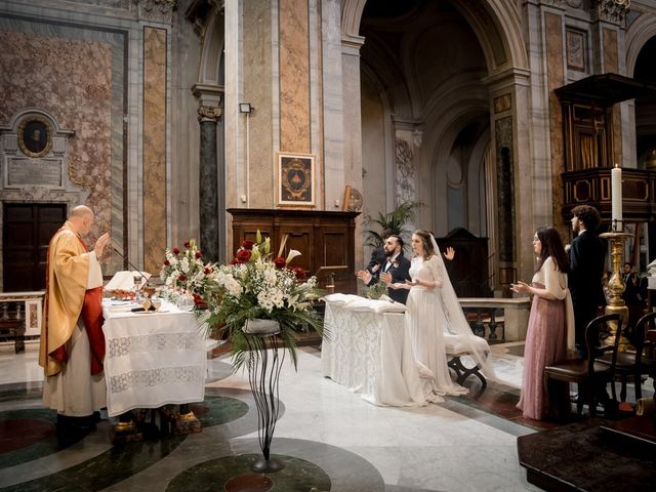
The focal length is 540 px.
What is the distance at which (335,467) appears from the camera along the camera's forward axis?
3.66m

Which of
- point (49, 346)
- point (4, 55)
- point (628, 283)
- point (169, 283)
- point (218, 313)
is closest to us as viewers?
point (218, 313)

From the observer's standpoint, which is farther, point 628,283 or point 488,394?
point 628,283

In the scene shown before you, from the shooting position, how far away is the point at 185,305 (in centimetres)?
464

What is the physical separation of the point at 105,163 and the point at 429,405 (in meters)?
10.1

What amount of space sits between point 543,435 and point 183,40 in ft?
42.0

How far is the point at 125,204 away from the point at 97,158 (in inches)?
47.5

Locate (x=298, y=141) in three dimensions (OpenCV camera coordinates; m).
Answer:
(-0.51, -1.82, 9.39)

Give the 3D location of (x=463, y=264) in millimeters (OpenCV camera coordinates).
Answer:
(3764, 526, 14836)

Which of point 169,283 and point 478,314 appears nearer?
point 169,283

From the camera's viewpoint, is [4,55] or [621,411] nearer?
[621,411]

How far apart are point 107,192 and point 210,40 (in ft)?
14.7

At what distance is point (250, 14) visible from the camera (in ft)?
30.4

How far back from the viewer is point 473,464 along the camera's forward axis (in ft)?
12.1

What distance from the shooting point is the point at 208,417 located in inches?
188

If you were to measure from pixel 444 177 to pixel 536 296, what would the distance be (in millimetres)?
12697

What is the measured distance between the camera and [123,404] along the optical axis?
159 inches

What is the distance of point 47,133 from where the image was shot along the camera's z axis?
465 inches

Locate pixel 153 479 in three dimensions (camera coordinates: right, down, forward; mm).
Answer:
(-1146, 1529, 3510)

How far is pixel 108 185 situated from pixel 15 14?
404 centimetres

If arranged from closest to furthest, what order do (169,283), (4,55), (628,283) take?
1. (169,283)
2. (628,283)
3. (4,55)

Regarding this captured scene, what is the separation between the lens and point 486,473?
354 cm

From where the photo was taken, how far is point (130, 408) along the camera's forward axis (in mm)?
4074
